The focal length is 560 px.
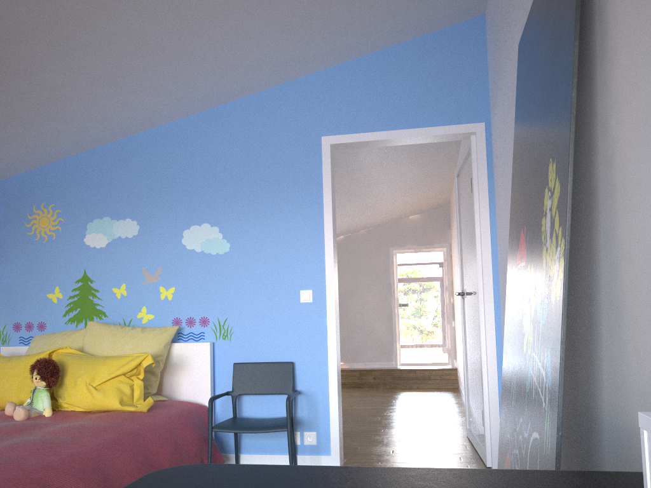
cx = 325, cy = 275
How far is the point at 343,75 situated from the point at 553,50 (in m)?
2.35

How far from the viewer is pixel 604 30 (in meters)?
1.30

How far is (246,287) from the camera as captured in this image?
12.2 feet

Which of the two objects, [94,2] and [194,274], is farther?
[194,274]

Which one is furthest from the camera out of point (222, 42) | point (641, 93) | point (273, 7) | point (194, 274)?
point (194, 274)

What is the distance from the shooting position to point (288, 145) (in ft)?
12.2

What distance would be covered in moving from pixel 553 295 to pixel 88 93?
2927 millimetres

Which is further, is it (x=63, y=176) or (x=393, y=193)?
(x=393, y=193)

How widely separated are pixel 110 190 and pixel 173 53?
1.26m

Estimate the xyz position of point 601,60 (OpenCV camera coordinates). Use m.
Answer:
(0.65, -0.51, 1.33)

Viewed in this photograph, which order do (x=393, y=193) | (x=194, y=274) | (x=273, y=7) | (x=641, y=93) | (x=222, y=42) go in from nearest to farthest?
(x=641, y=93) → (x=273, y=7) → (x=222, y=42) → (x=194, y=274) → (x=393, y=193)

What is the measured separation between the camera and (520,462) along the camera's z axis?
1.65m

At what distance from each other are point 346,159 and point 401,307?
4758mm

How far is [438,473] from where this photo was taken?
736 mm

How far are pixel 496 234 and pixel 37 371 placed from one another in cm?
274

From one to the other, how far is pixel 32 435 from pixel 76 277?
1631mm

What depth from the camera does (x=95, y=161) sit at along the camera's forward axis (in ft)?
13.1

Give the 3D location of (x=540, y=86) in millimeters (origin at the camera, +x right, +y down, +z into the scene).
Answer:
(640, -562, 1673)

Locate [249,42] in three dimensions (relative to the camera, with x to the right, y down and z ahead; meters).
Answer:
(-0.43, -1.31, 3.17)

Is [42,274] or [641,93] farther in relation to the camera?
[42,274]

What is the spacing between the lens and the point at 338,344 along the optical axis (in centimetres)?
366

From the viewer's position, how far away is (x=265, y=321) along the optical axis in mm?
3682

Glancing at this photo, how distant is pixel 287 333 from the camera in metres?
3.65
